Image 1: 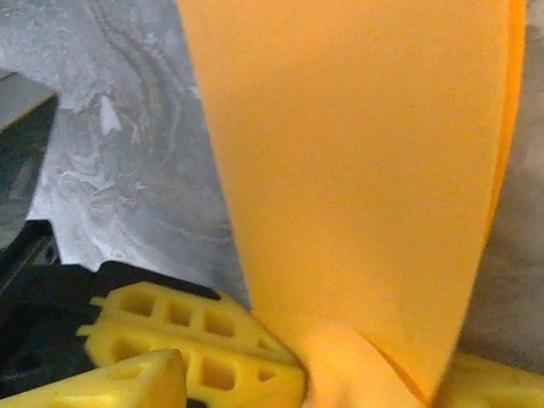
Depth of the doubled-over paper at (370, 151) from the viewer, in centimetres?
10.0
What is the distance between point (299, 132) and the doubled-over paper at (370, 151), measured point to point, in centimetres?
2.3
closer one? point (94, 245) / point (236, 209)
point (236, 209)
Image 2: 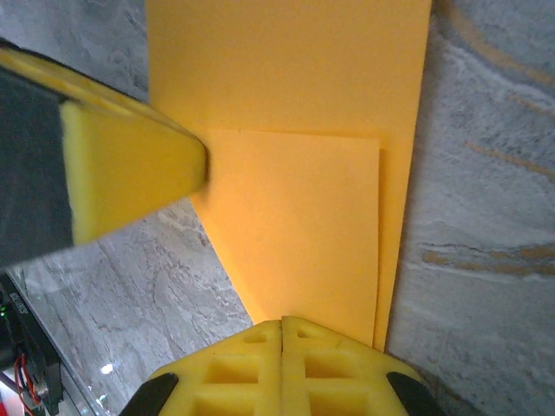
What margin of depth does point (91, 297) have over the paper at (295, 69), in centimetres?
12.7
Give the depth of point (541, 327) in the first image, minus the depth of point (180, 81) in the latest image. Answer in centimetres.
-2.5
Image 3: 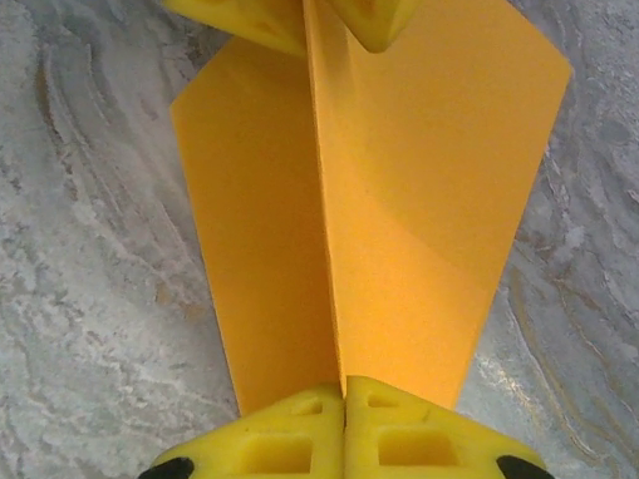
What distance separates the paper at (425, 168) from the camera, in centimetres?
13.3
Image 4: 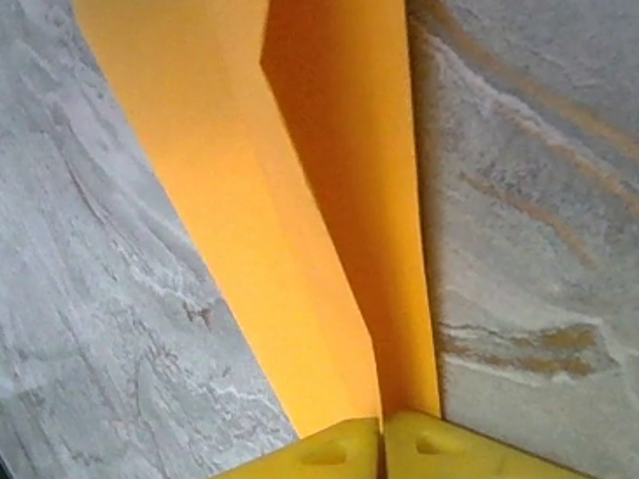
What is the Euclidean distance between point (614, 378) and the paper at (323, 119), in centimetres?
4.6
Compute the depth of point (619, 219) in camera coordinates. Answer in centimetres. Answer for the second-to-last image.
15.5
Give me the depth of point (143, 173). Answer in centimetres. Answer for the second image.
9.0
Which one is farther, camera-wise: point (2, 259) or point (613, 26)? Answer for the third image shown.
point (613, 26)
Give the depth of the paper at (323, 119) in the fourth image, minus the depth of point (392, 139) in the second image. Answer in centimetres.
2.2
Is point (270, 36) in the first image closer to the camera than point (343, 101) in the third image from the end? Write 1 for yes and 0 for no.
0
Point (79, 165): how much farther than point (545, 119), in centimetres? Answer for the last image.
11.4
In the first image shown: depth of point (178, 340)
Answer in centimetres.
12.7
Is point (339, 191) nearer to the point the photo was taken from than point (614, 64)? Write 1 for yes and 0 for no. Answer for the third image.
1
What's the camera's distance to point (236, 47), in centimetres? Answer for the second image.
8.8
